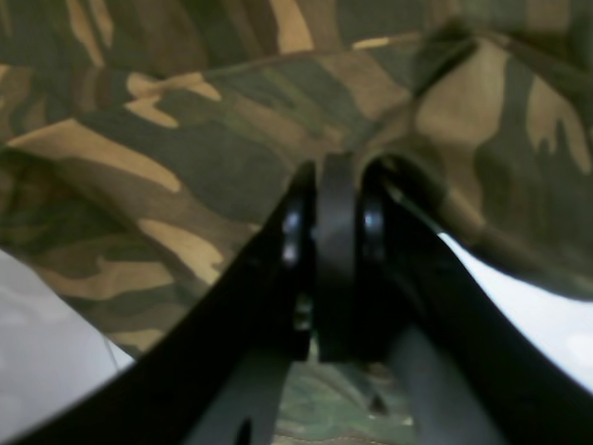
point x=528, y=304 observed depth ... 14.0 cm
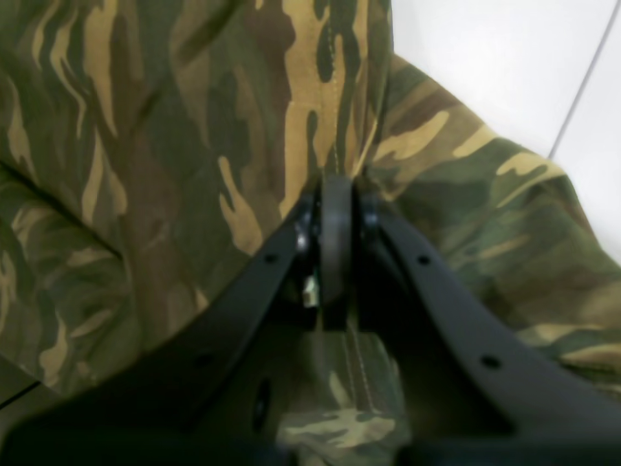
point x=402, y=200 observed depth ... 12.9 cm
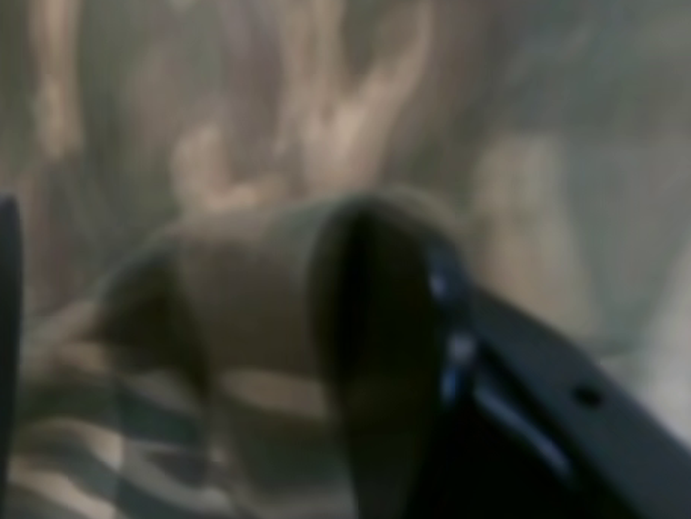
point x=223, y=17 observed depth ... 18.4 cm
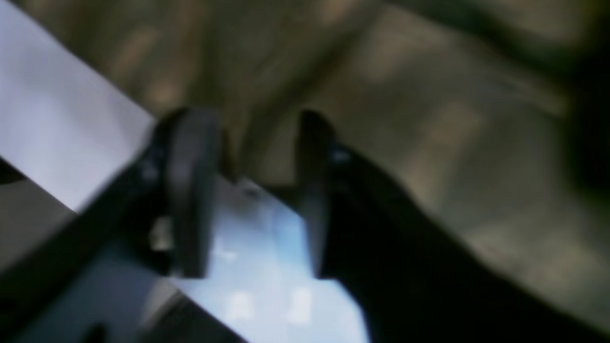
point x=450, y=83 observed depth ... 14.3 cm
